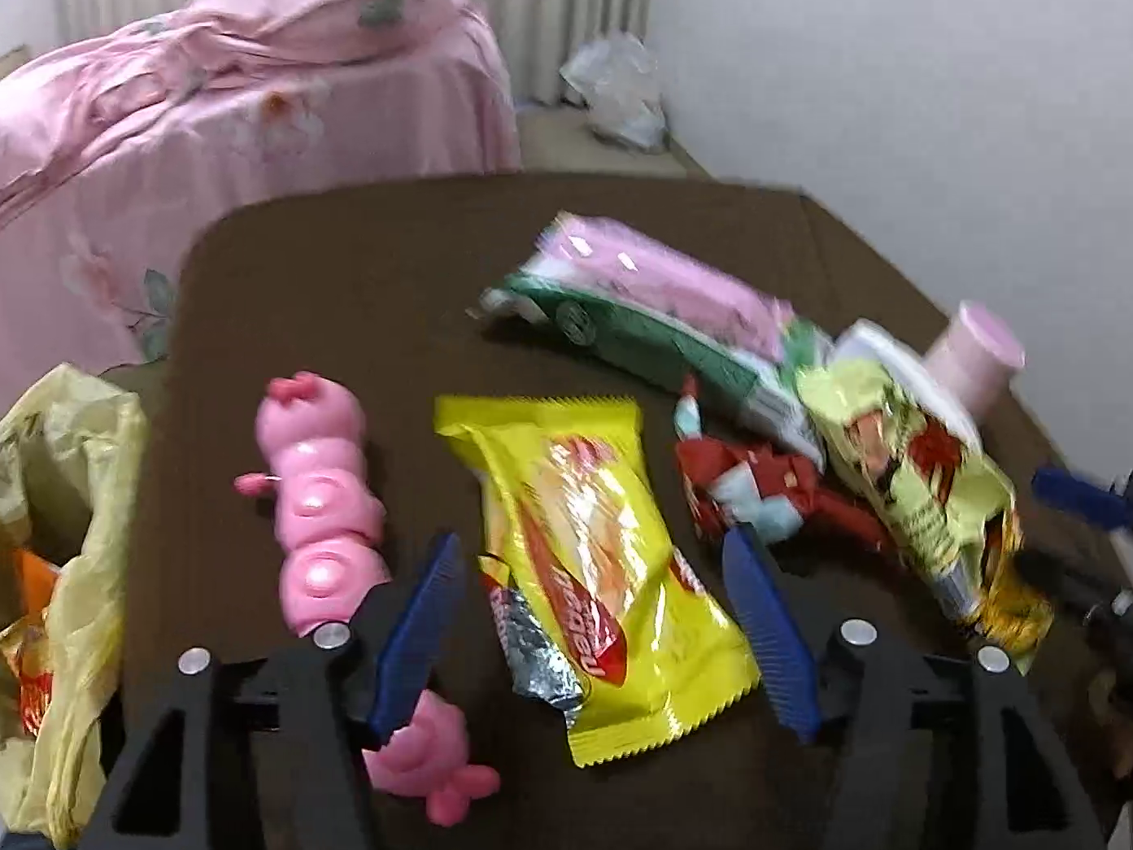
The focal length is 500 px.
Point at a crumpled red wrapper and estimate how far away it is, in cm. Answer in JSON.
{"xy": [751, 490], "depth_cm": 15.2}
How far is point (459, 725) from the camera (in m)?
0.106
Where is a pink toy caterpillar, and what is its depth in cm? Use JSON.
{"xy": [324, 515], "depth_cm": 12.6}
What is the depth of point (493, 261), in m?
0.264
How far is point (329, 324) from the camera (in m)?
0.213
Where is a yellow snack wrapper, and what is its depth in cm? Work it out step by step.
Position in the image: (596, 547)
Opposite edges: (490, 600), (663, 520)
Apparent size = √((663 − 490)² + (600 − 520)²) = 191 px
Actual size ≈ 5.4 cm
Distance = focal length × actual size ÷ apparent size = 500 × 5.4 ÷ 191 = 14.1 cm
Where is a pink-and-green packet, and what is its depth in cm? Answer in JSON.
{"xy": [661, 311], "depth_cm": 19.8}
